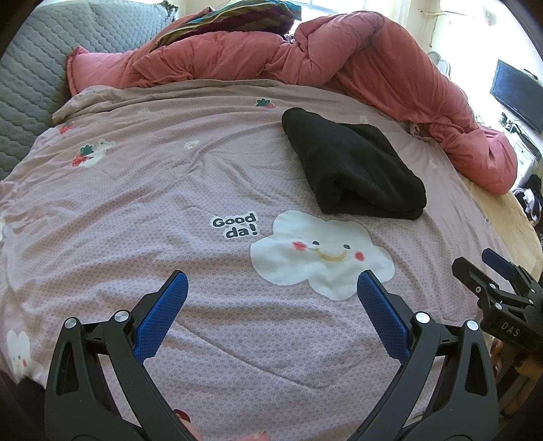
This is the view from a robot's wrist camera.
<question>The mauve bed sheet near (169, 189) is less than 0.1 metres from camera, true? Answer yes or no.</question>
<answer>No</answer>
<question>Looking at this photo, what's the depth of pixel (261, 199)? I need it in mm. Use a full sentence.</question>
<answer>Pixel (261, 199) lies at roughly 247 millimetres from the camera.</answer>
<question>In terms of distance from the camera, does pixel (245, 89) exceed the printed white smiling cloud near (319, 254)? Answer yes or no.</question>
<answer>Yes</answer>
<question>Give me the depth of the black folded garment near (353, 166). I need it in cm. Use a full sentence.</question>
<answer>The camera is separated from the black folded garment near (353, 166) by 22.4 centimetres.</answer>
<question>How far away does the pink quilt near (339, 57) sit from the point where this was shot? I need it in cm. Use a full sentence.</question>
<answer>Relative to the camera, the pink quilt near (339, 57) sits at a depth of 46.7 centimetres.</answer>
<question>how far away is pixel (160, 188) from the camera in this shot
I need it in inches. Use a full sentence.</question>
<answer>The z-distance from the camera to pixel (160, 188) is 9.6 inches.</answer>
